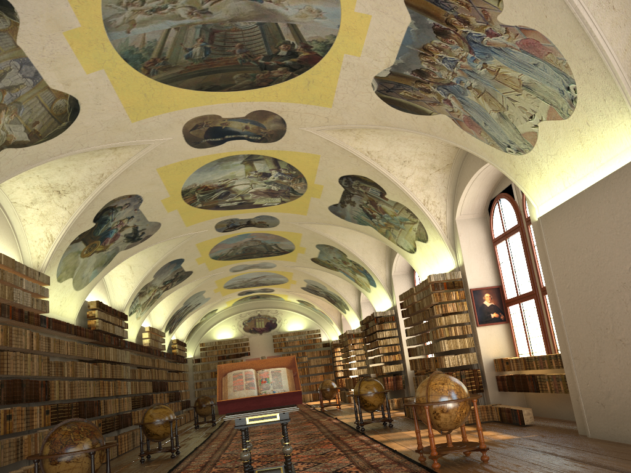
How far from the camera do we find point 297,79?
10914mm

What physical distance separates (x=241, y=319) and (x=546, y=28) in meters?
33.7

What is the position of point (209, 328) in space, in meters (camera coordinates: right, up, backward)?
(-7.51, -5.77, -38.80)

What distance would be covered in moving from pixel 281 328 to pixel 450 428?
102ft

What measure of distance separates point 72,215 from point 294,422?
11.5 metres

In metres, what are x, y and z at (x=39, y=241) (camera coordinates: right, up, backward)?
(-6.89, 0.14, -13.61)

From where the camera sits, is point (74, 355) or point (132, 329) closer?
point (74, 355)

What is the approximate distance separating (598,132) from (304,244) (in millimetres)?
16005

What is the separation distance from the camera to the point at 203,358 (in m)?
37.5

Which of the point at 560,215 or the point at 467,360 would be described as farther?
the point at 467,360

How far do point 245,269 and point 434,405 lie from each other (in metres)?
20.8

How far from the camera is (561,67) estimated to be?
26.1 ft

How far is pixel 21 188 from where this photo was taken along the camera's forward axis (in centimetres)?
1258

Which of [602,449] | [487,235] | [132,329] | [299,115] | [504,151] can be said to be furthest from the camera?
[132,329]

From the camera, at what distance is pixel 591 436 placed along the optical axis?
30.7 feet

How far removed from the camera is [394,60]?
384 inches

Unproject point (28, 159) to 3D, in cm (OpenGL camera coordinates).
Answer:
(-550, 168, -1047)

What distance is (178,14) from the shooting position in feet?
28.6

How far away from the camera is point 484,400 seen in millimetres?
14119

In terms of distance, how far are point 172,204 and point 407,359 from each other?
11.1 meters

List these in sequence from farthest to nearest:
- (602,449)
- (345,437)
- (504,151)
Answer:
(345,437), (504,151), (602,449)

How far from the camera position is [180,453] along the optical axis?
15.2 meters

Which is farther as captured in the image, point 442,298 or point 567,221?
point 442,298
